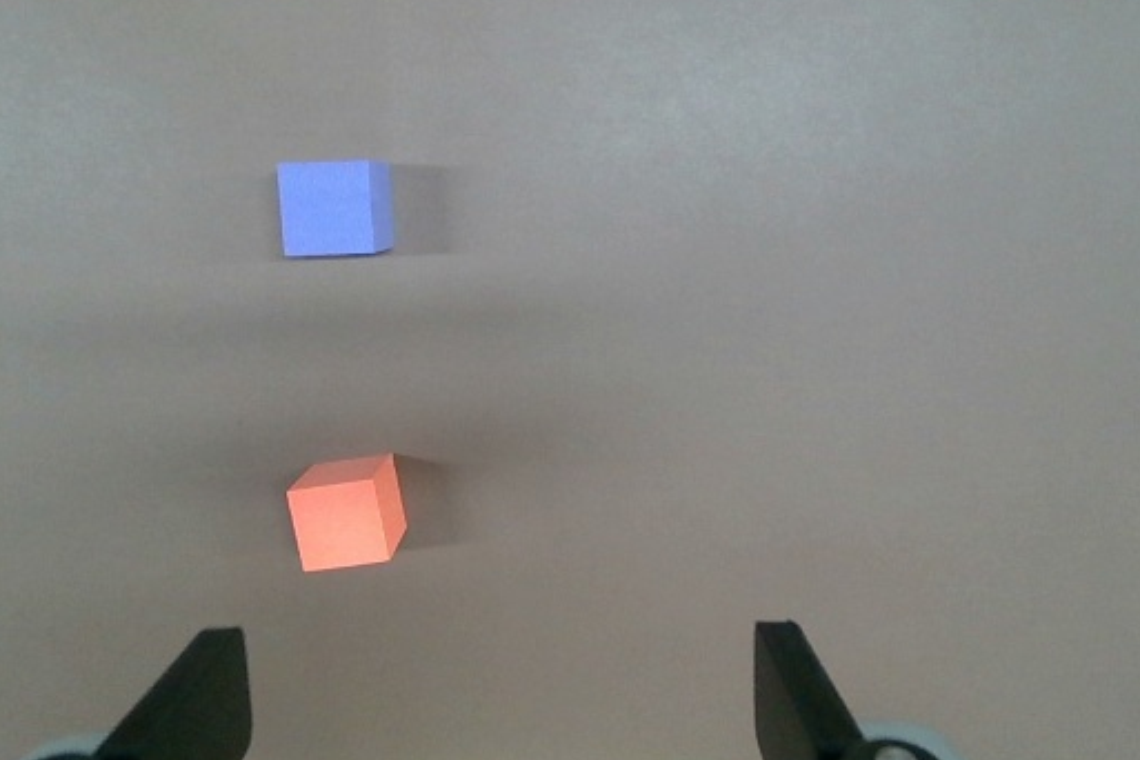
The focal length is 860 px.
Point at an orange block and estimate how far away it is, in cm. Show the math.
Position in the image: (347, 512)
Edges: (294, 522), (401, 504)
Span in the image = √((401 - 294)² + (522 - 504)²) = 109 px
True span ≈ 7.6 cm
Distance = focal length · true span / span in the image = 860 · 7.6 / 109 = 60.0 cm
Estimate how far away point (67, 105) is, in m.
0.612
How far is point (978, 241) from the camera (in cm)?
60.6
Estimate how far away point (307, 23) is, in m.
0.597
